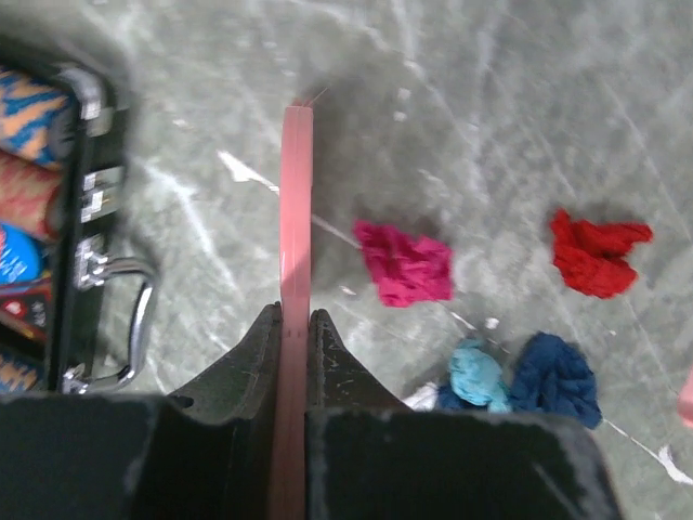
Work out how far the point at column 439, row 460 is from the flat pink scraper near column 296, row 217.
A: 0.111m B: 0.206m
A: 0.111m
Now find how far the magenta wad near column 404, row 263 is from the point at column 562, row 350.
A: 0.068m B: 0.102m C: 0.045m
B: 0.102m
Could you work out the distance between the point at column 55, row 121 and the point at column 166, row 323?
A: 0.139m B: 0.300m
A: 0.139m
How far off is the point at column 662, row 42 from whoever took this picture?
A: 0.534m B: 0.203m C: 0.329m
B: 0.203m
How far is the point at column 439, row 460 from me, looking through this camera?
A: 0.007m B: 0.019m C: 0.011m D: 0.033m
D: 0.033m
